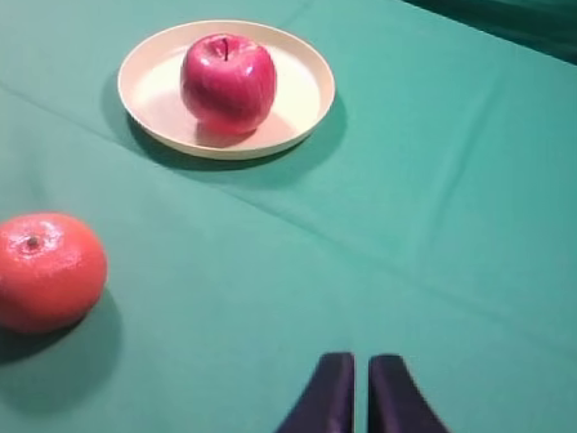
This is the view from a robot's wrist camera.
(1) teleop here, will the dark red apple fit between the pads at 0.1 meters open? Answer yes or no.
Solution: Yes.
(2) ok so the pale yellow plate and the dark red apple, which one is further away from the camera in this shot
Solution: The pale yellow plate.
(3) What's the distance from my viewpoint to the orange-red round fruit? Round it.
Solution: 0.37 meters.
